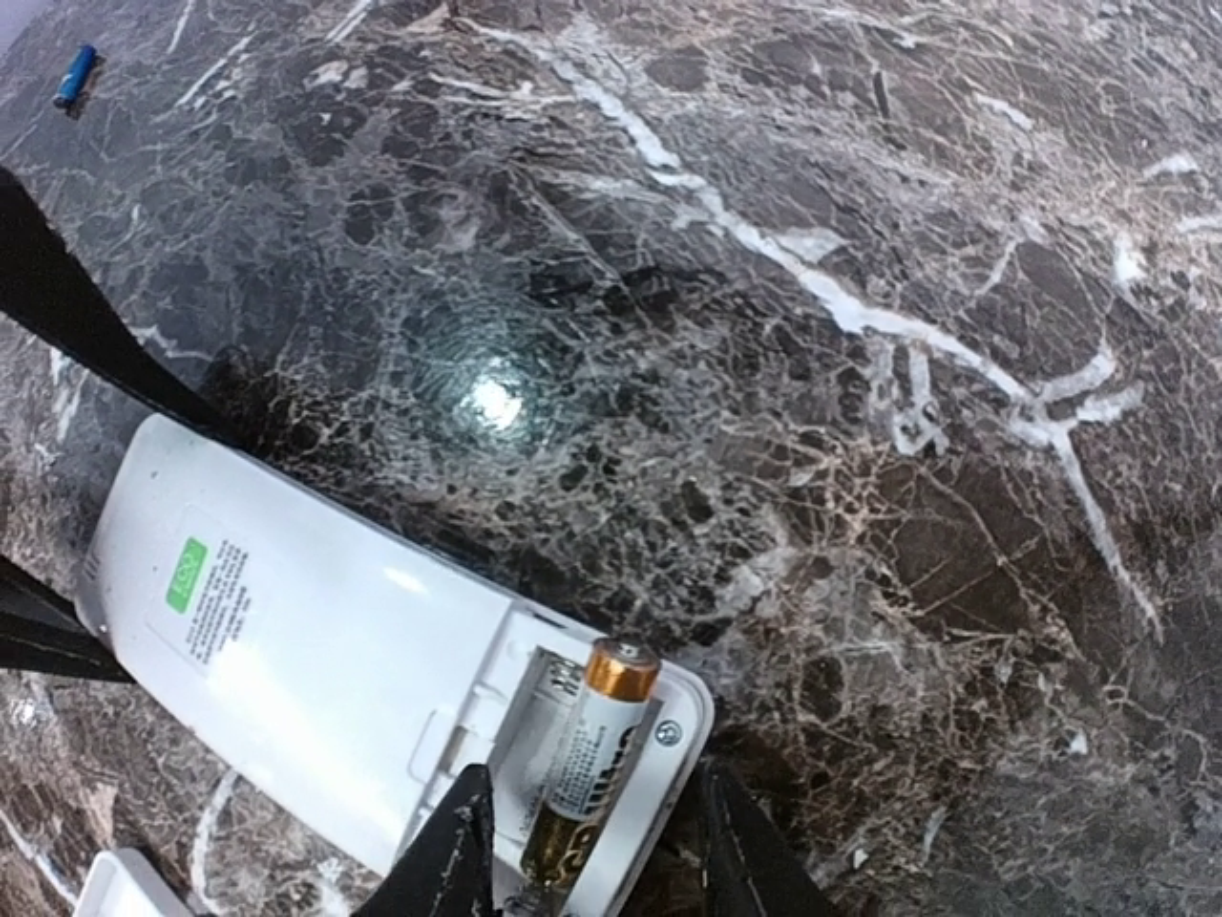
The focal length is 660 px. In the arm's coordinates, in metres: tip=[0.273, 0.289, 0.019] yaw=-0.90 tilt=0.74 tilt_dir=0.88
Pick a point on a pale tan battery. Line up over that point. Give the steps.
Pale tan battery: at (621, 669)
Going straight down, the gripper lands at: (595, 792)
Gap right in the picture ≈ 0.006 m
Gap up in the picture ≈ 0.021 m
Picture right, in the arm's axes = (cos(yaw), sin(yaw)) = (cos(-0.90), sin(-0.90)) = (0.622, -0.783)
Picture up, in the arm's axes = (-sin(yaw), cos(yaw)) = (0.783, 0.622)
Move = gap right × picture right + gap up × picture up = 0.006 × (0.622, -0.783) + 0.021 × (0.783, 0.622) = (0.020, 0.008) m
Target = tip + move = (0.273, 0.289) + (0.020, 0.008) = (0.293, 0.297) m
Distance to move = √(0.020² + 0.008²) = 0.022 m
Lined up before moving (within 0.02 m)? 0.022 ≥ 0.02, so no
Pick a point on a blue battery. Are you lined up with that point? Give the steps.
Blue battery: at (79, 75)
Going straight down, the gripper lands at: (595, 792)
Gap right in the picture ≈ -0.270 m
Gap up in the picture ≈ 0.274 m
Picture right, in the arm's axes = (cos(yaw), sin(yaw)) = (cos(-0.90), sin(-0.90)) = (0.622, -0.783)
Picture up, in the arm's axes = (-sin(yaw), cos(yaw)) = (0.783, 0.622)
Move = gap right × picture right + gap up × picture up = -0.270 × (0.622, -0.783) + 0.274 × (0.783, 0.622) = (0.047, 0.382) m
Target = tip + move = (0.273, 0.289) + (0.047, 0.382) = (0.320, 0.671) m
Distance to move = √(0.047² + 0.382²) = 0.385 m
Lined up (within 0.02 m)? 0.385 ≥ 0.02, so no
